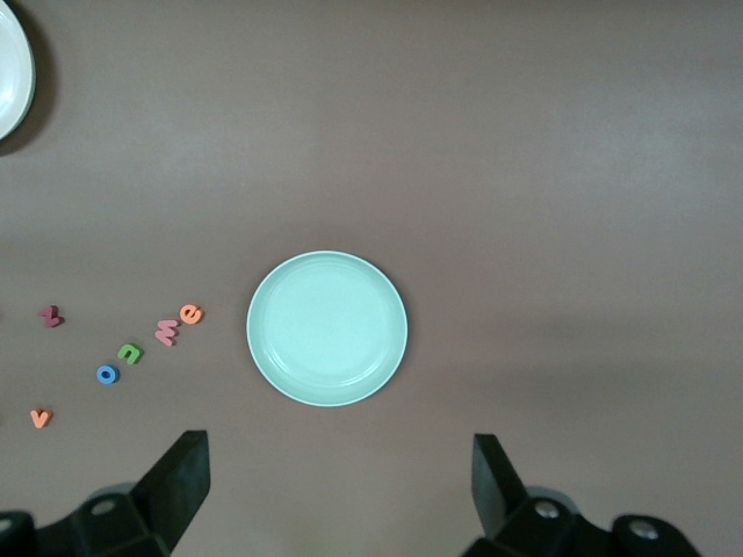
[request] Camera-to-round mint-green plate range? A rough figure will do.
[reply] 23 inches
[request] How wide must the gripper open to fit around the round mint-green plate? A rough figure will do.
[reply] 8 inches
